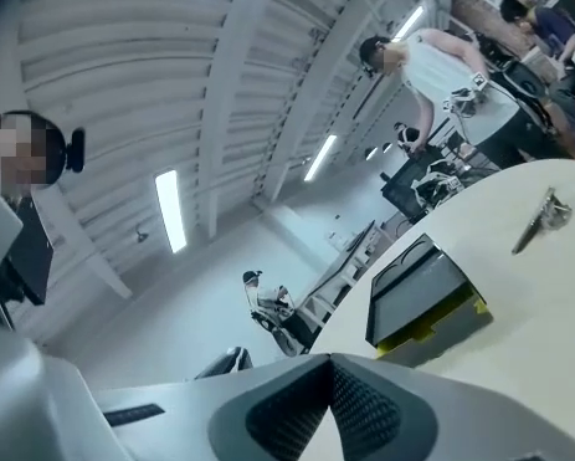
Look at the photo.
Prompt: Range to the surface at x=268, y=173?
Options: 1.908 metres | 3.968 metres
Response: 3.968 metres

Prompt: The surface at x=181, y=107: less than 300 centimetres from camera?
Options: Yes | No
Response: Yes

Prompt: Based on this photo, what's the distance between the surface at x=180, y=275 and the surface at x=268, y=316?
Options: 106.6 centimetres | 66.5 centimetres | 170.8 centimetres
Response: 170.8 centimetres

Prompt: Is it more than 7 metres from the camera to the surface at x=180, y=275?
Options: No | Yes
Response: No

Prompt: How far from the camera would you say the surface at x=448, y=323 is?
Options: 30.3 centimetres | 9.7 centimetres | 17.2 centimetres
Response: 17.2 centimetres

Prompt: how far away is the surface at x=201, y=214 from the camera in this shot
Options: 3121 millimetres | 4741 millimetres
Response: 3121 millimetres

